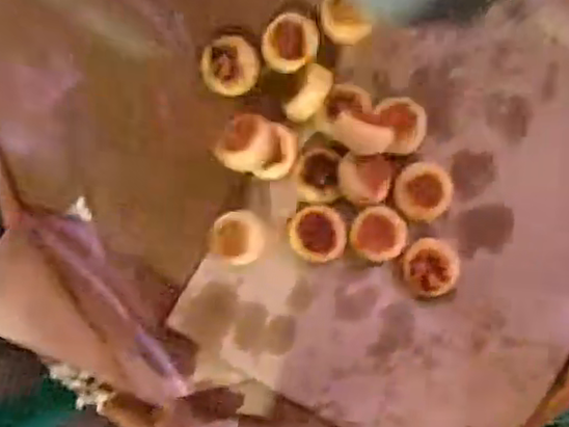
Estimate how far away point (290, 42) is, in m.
0.49
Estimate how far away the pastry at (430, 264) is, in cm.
49.9
